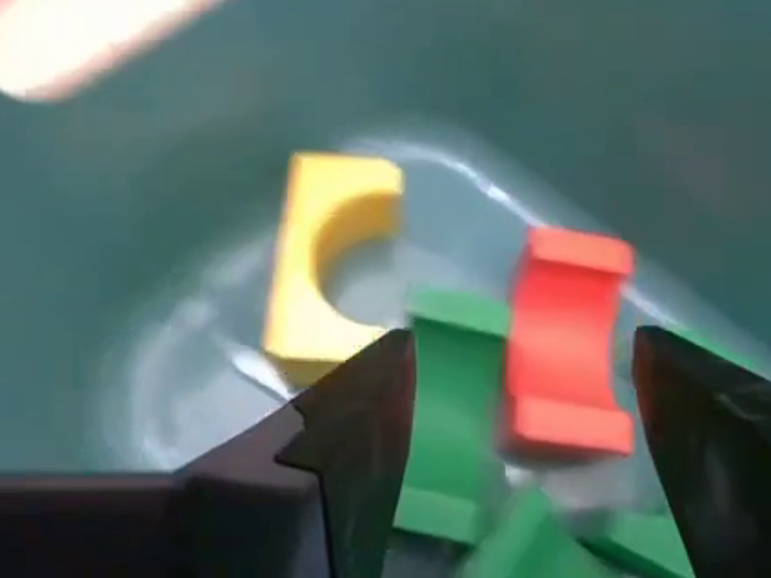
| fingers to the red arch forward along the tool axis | 5 cm |
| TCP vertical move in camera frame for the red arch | Down |
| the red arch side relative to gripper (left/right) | Right |
